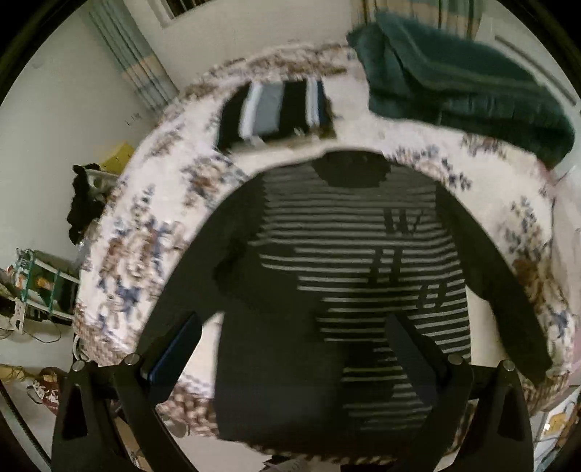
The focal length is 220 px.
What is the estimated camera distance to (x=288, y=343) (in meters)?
0.361

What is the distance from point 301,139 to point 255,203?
0.678ft

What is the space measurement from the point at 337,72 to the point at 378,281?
80.1 centimetres

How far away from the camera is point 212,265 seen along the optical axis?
0.448m

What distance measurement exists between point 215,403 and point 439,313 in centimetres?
45.0

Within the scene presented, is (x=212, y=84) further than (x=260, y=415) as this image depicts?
Yes

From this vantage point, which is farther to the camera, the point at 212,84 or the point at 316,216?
the point at 212,84

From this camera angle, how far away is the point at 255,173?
0.532 meters

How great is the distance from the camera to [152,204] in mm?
585

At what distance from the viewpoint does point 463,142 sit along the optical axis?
0.445 meters

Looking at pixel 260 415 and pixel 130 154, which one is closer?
pixel 260 415

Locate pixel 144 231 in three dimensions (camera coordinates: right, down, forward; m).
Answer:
(-0.435, -0.043, 0.549)

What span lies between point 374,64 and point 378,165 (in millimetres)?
312

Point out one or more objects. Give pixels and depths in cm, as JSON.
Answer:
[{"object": "whole striped sweater", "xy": [349, 261], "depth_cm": 40.0}, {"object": "bedspread", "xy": [153, 232], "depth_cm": 53.7}]

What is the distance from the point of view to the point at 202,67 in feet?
4.123

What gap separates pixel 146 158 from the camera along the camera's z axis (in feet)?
2.355

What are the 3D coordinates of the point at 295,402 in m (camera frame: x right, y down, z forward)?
(0.005, 0.271, 0.315)

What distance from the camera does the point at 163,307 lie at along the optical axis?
17.07 inches
